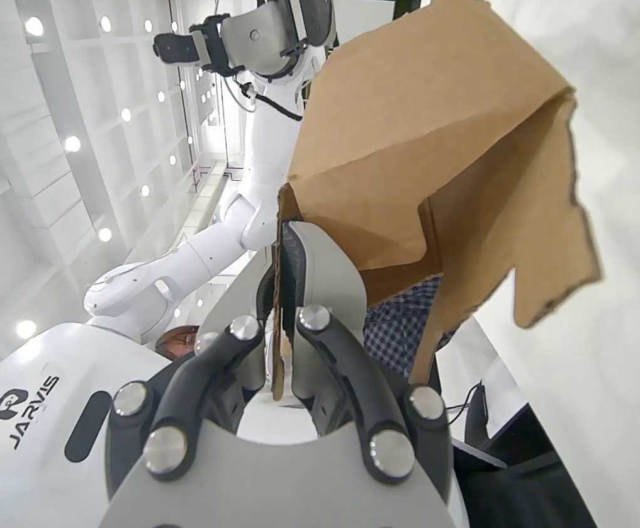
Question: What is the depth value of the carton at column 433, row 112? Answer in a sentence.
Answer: Looking through the camera, the carton at column 433, row 112 is about 0.3 ft away.

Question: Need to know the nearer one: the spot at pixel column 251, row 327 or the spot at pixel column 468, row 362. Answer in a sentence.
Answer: Weighing the spot at pixel column 251, row 327 against the spot at pixel column 468, row 362 for camera distance, the nearer is the spot at pixel column 251, row 327.

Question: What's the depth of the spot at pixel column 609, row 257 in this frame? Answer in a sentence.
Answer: Along the camera's viewing axis, the spot at pixel column 609, row 257 is 0.7 ft out.

